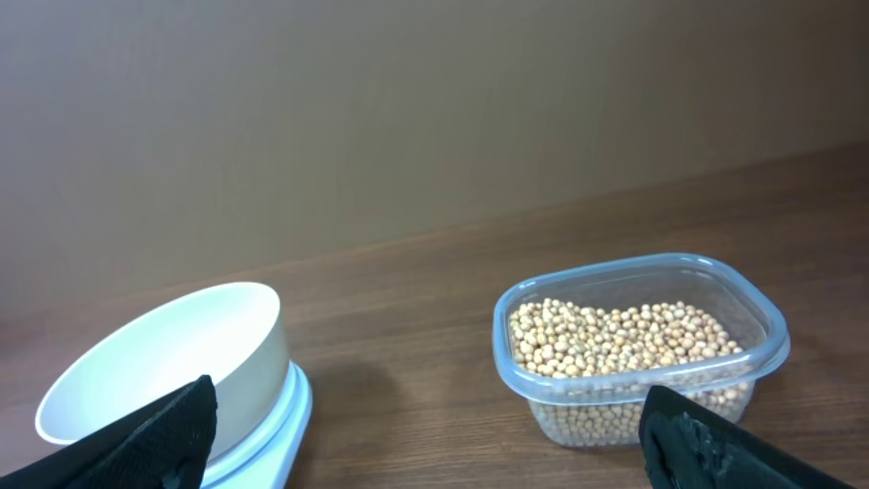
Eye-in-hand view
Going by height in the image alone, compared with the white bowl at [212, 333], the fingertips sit lower.
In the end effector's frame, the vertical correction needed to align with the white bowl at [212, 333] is 16.5 centimeters down.
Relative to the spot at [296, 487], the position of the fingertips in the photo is higher.
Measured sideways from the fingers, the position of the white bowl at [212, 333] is 19.7 centimeters left.
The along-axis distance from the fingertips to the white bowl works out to 25.0 centimeters.
